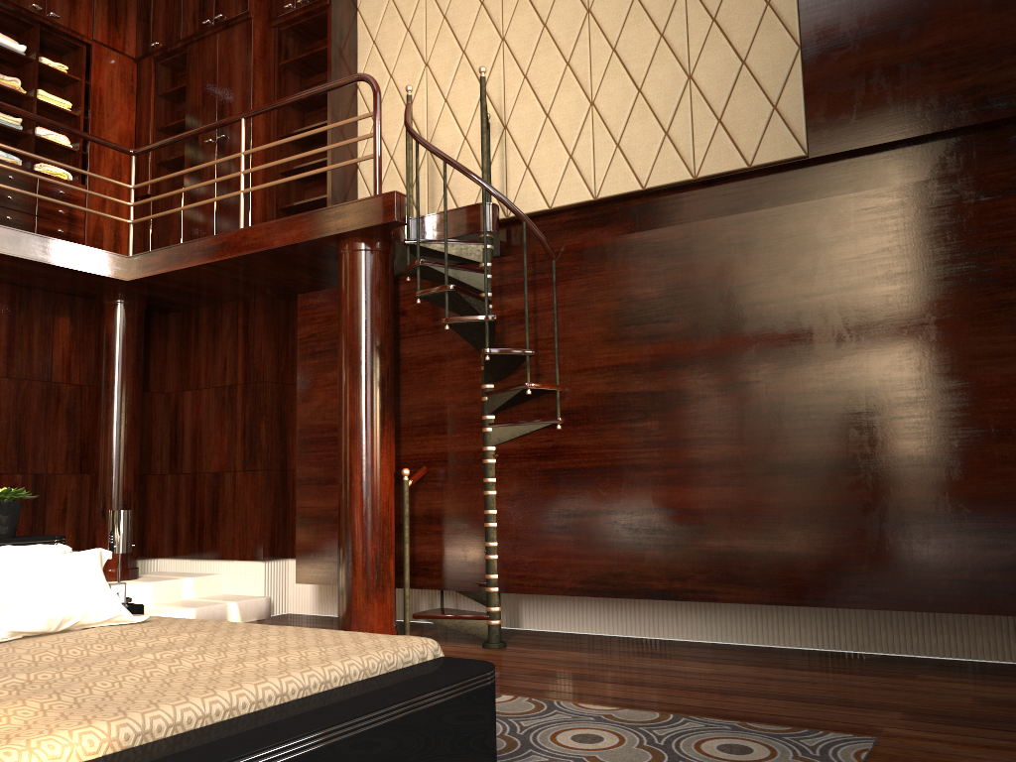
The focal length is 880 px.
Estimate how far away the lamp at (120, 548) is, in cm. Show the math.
Endpoints: (122, 509), (124, 606)
Physical size ≈ 41.0 cm
Size in the image = √((124 - 122)² + (606 - 509)²) = 97 px
Depth = focal length × physical size / size in the image = 880 × 41.0 / 97 = 372.0 cm
